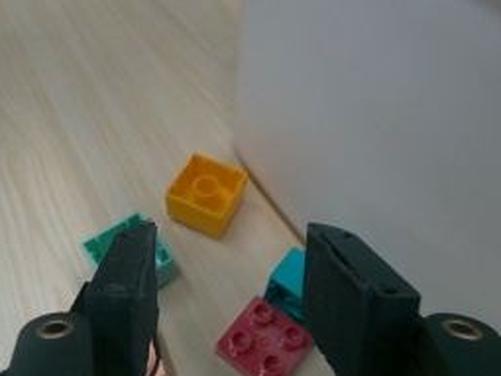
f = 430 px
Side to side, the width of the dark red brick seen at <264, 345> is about 3 cm.
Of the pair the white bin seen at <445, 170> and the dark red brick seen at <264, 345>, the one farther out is the dark red brick.
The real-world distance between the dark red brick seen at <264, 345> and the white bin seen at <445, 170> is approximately 10 cm.
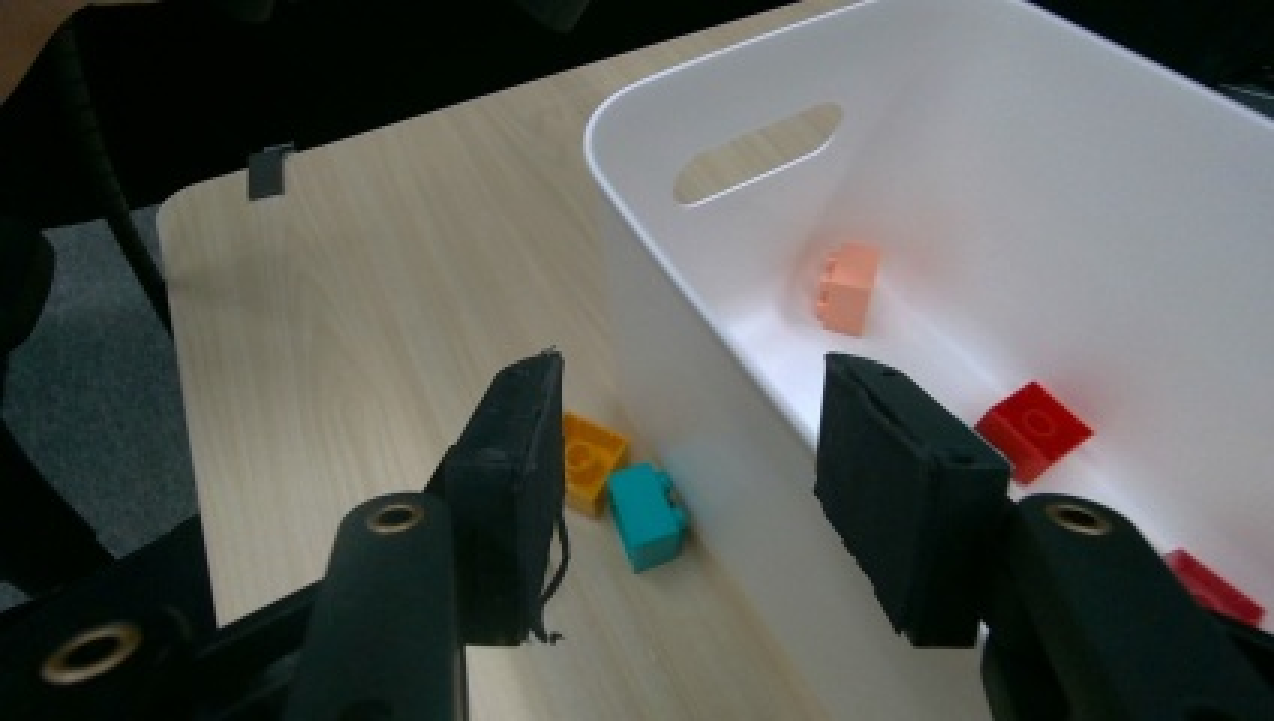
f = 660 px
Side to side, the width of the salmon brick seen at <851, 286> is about 2 cm.
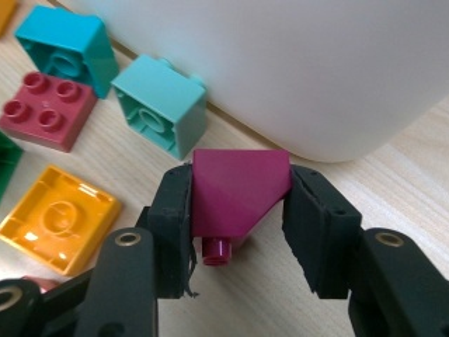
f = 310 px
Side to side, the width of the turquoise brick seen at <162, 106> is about 4 cm.
